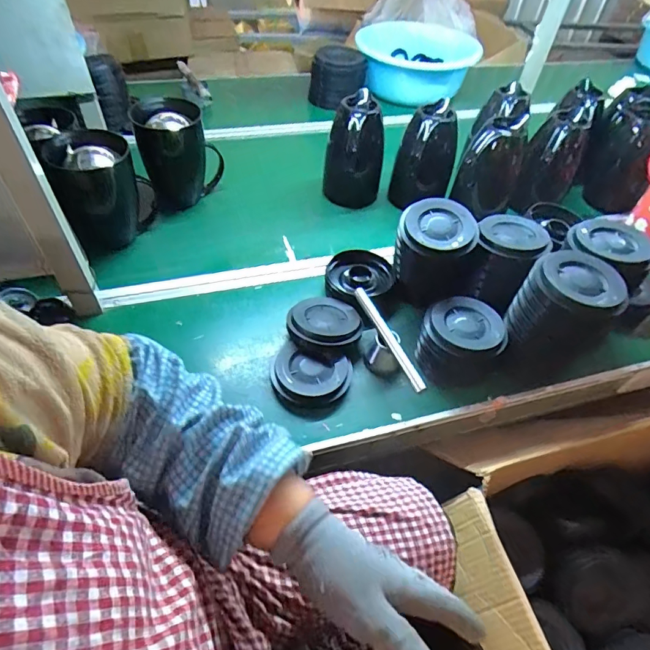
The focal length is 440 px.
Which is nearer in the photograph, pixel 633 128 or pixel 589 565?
pixel 589 565

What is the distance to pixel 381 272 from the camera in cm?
78.0

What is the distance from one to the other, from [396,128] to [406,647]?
1.205 m

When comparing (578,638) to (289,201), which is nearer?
(578,638)

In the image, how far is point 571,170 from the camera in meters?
0.953

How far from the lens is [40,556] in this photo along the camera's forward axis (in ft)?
0.679

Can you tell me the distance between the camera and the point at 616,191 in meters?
1.034

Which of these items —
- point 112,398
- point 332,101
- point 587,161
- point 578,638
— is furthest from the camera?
point 332,101

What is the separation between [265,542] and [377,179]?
0.901 meters

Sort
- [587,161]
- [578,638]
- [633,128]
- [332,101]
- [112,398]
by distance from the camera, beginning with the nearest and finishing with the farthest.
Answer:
[112,398], [578,638], [633,128], [587,161], [332,101]

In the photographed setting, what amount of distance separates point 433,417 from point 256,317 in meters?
0.329

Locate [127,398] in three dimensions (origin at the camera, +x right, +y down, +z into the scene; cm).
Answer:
(-15.3, 5.7, 34.1)

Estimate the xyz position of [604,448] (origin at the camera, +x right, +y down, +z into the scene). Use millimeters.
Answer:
(464, 206, 732)

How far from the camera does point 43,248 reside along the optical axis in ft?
2.089

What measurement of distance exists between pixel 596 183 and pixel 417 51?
77.1 centimetres

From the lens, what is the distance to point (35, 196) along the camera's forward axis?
0.579 meters

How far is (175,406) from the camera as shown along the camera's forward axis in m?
0.342

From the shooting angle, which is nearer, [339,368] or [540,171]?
[339,368]

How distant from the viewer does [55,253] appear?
0.643m

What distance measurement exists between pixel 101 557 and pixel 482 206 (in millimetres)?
927

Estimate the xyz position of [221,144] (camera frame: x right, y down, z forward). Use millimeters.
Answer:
(-258, -450, 1100)

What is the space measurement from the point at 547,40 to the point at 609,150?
1.696 feet

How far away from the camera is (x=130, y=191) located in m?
0.781
